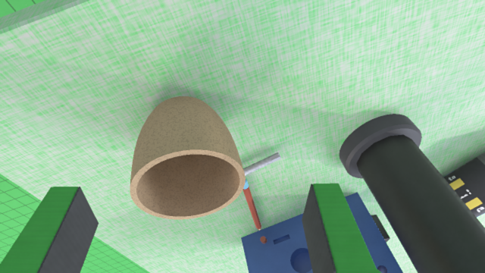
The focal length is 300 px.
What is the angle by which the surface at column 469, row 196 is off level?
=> About 62 deg.
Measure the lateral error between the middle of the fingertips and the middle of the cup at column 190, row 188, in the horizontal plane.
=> About 9.1 cm.
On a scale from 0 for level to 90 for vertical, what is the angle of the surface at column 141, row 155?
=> About 88 deg.
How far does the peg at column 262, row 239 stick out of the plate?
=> About 0.6 cm.
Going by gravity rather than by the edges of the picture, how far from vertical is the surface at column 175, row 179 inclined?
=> About 8 deg.
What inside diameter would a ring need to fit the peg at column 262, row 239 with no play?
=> About 0.8 cm.
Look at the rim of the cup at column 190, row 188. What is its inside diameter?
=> About 7.5 cm.
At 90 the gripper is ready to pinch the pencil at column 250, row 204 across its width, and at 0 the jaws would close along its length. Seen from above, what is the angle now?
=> About 78 deg.
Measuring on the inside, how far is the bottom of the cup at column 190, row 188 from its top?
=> About 6.8 cm.
